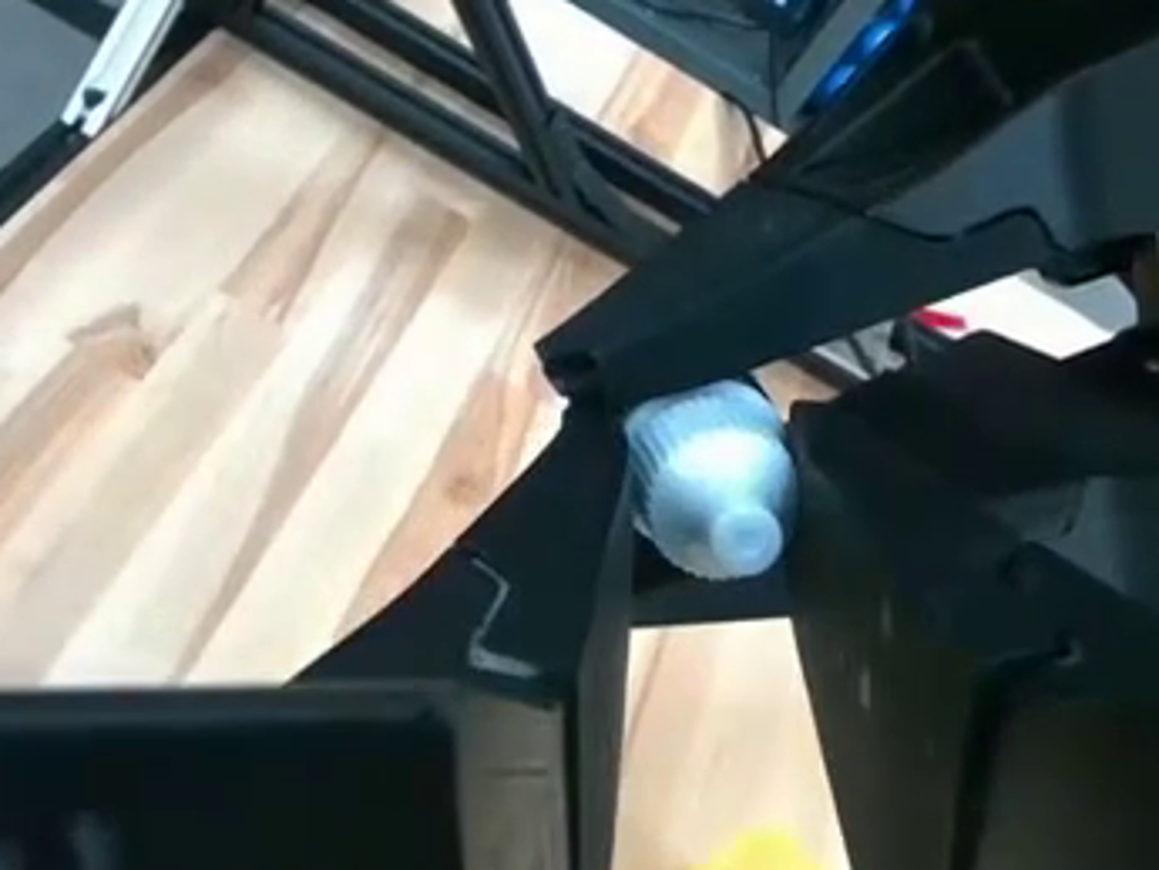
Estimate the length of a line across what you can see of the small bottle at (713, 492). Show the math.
Physical span: about 1.8 cm
Edges: (700, 386), (724, 579)
Span in pixels = sqrt((724 - 700)^2 + (579 - 386)^2) = 194 px
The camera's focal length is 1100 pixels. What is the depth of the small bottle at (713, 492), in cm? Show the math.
Distance = focal length * physical span / span in pixels = 1100 * 1.8 / 194 = 10.2 cm
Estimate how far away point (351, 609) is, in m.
0.483
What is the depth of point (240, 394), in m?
0.516
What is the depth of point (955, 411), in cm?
13.2
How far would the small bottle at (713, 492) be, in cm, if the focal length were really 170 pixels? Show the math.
Distance = focal length * physical span / span in pixels = 170 * 1.8 / 194 = 1.6 cm
